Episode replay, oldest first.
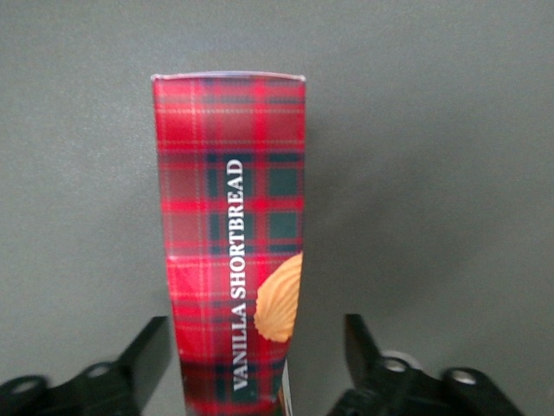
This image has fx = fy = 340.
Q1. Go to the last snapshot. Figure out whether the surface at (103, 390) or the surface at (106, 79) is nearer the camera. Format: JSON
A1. {"result": "surface at (103, 390)"}

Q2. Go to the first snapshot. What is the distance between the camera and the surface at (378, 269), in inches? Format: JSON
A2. {"result_in": 8.1}

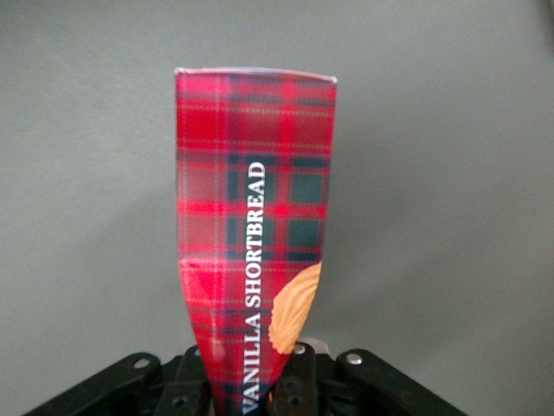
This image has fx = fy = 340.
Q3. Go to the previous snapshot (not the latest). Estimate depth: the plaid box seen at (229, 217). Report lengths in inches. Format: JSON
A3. {"result_in": 3.9}

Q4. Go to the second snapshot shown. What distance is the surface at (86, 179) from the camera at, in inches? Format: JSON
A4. {"result_in": 11.0}

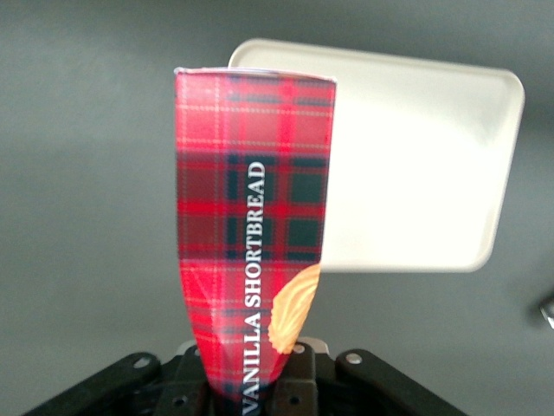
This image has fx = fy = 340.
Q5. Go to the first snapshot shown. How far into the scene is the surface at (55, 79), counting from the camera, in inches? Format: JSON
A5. {"result_in": 6.8}

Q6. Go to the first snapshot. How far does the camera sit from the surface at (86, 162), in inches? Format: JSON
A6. {"result_in": 7.2}

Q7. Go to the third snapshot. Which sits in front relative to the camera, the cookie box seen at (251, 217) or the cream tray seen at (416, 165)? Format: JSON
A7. {"result": "cookie box"}

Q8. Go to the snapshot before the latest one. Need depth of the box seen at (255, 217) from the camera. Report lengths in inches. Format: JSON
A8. {"result_in": 3.4}

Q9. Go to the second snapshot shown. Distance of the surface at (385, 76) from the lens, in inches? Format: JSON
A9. {"result_in": 11.6}

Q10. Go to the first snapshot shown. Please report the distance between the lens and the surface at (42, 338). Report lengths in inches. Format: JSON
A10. {"result_in": 7.8}

